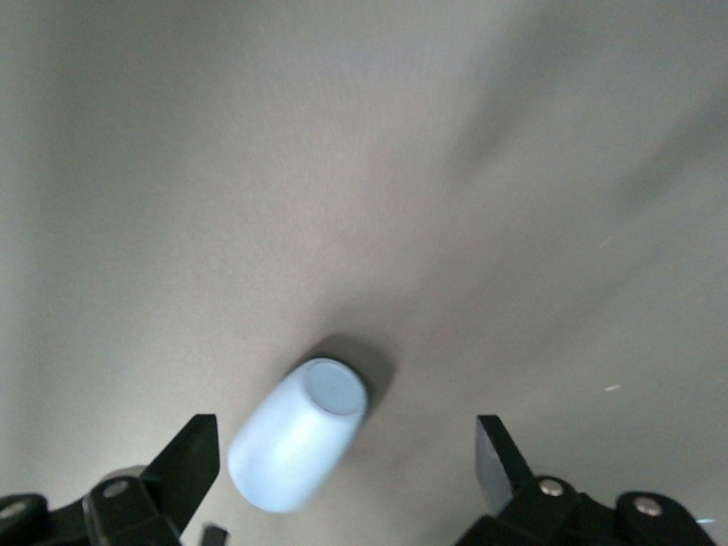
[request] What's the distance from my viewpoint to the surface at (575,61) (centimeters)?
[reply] 19.6 cm
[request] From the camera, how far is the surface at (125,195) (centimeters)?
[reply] 29.7 cm
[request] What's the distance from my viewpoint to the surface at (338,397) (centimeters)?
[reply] 30.0 cm
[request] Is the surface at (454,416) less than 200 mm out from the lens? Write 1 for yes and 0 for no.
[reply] 0
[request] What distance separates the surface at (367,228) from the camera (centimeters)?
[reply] 26.5 cm
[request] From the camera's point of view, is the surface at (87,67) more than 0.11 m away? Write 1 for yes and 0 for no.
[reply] 1
